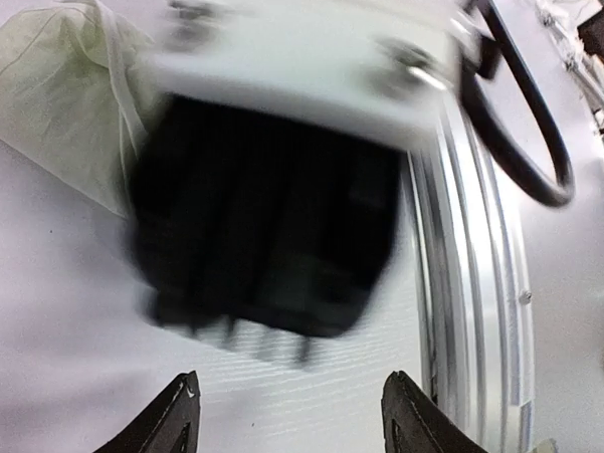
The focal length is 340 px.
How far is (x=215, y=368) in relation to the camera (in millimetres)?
140

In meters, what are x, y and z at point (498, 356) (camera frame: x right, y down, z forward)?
(0.140, 0.092, 0.204)

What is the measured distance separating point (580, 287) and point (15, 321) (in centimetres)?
46.9

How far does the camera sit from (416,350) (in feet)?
0.62

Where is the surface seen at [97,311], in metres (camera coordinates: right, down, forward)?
(-0.085, 0.036, 0.123)

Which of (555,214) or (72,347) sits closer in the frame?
(72,347)

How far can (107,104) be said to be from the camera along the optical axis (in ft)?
0.46

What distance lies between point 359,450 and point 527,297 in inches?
6.61

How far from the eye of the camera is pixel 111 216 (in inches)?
5.27

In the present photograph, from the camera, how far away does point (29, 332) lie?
10.7 centimetres

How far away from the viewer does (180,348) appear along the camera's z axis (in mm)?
135

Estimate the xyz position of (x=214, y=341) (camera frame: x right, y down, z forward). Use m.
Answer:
(-0.038, 0.051, 0.142)

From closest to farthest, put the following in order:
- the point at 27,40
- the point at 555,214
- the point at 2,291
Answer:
the point at 2,291, the point at 27,40, the point at 555,214

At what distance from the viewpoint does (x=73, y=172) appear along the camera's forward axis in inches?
5.07

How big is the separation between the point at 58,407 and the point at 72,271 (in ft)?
0.20

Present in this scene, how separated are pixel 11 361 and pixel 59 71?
0.461 ft

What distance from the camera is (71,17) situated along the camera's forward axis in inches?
5.39

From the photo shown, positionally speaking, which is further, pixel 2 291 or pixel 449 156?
pixel 449 156

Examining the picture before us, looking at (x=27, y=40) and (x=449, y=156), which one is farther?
(x=449, y=156)

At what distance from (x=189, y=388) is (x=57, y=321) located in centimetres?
7.4

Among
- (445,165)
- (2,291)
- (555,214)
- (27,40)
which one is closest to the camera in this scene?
(2,291)

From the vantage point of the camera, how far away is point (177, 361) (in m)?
0.13
